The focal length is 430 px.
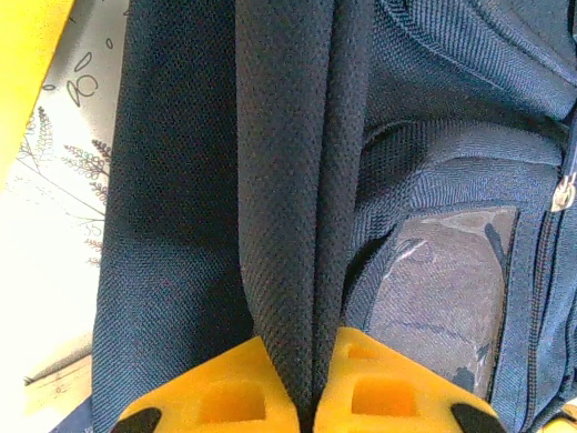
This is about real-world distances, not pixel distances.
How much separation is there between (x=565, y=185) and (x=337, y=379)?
7.79 inches

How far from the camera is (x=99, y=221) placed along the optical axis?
142 millimetres

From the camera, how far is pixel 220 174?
0.108m

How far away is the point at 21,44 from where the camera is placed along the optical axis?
0.370 ft

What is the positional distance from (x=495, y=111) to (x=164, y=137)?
0.455 feet

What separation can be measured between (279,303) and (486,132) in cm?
12.5

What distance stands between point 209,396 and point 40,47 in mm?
102

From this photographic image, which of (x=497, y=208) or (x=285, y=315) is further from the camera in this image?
(x=497, y=208)

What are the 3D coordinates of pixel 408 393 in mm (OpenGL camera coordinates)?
(19, -28, -70)

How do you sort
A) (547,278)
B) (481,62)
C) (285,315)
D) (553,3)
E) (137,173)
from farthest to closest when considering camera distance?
1. (547,278)
2. (553,3)
3. (481,62)
4. (137,173)
5. (285,315)

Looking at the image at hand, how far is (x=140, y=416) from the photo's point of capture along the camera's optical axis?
0.205 ft

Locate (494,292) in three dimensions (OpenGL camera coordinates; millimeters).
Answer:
(103, -38, -215)

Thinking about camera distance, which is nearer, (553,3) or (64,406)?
(64,406)

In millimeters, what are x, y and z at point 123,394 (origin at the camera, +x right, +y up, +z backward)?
(-44, -47, -116)

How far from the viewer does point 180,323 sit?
0.111 metres

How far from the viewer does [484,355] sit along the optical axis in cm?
22.5

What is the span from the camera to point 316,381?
72 mm

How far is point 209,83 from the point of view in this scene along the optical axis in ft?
0.337

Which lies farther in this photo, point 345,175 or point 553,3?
point 553,3

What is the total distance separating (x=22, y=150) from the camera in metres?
0.124

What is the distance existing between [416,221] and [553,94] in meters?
0.086

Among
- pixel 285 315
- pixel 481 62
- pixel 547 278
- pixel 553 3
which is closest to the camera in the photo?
pixel 285 315
